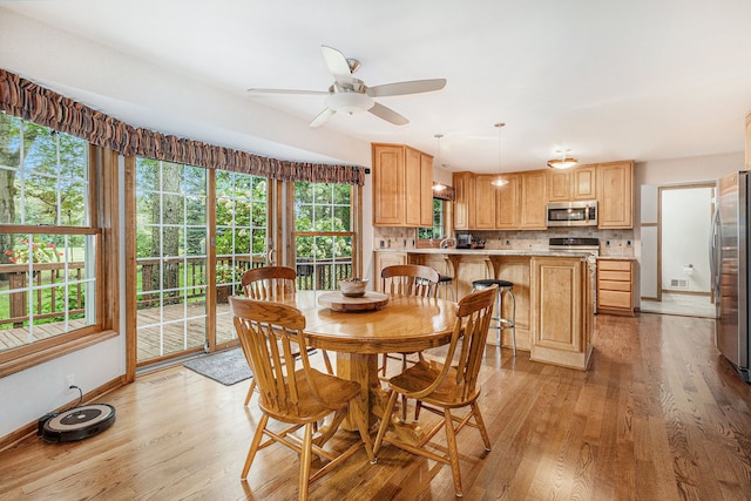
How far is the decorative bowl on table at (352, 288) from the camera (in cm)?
232.8
